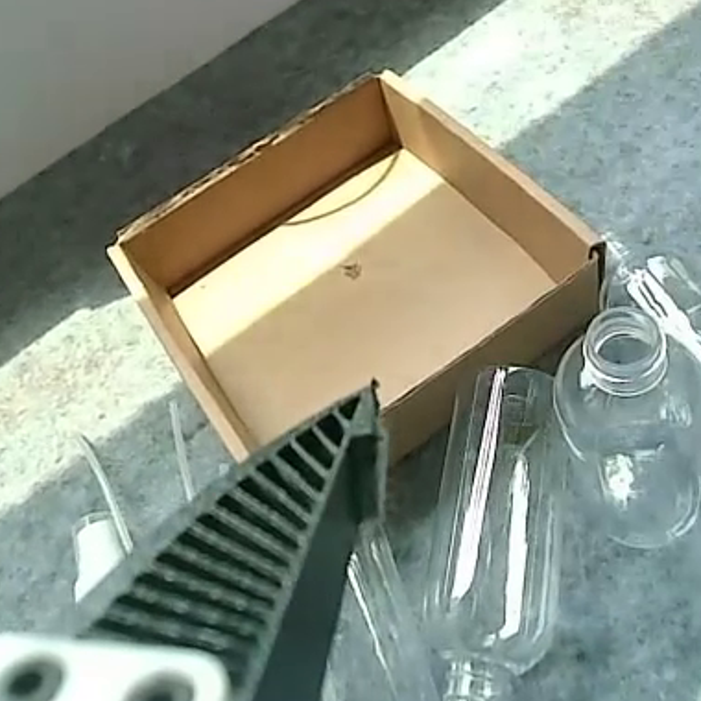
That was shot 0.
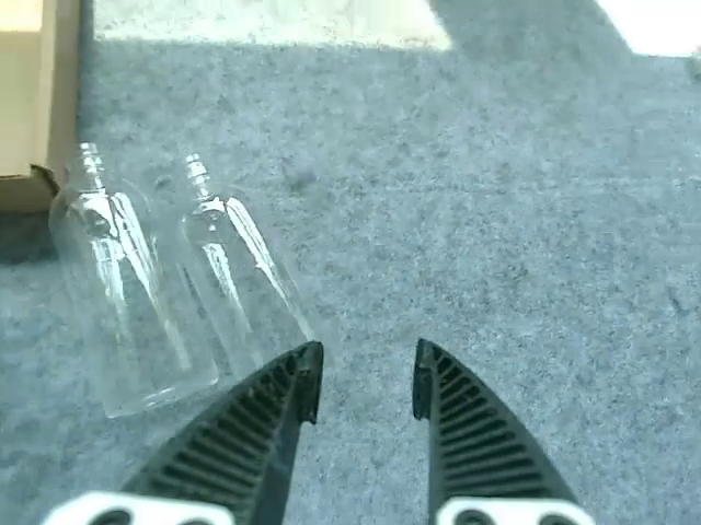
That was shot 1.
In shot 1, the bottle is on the left.
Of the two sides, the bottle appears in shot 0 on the right.
